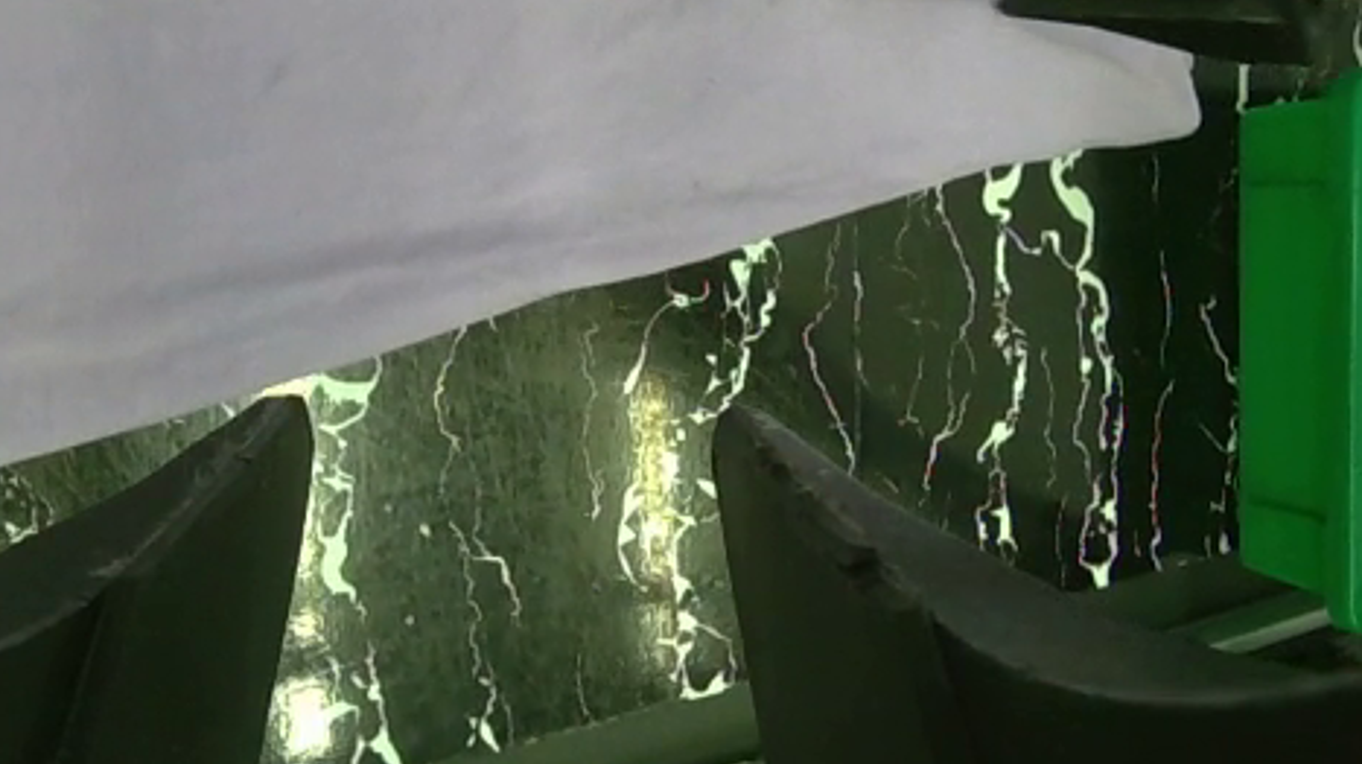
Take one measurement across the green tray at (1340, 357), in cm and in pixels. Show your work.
True size ≈ 23.8 cm
Opposite edges: (1347, 77), (1347, 631)
Size in pixels = 631 - 77 = 554 px
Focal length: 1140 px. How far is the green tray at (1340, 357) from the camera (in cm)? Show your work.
Distance from the camera = focal length · true size / size in pixels = 1140 · 23.8 / 554 = 49.0 cm
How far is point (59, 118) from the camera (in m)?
0.32
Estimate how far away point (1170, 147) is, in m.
0.51
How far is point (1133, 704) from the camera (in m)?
0.05
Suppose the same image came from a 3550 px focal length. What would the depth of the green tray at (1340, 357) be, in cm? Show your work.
Distance from the camera = focal length · true size / size in pixels = 3550 · 23.8 / 554 = 152.5 cm
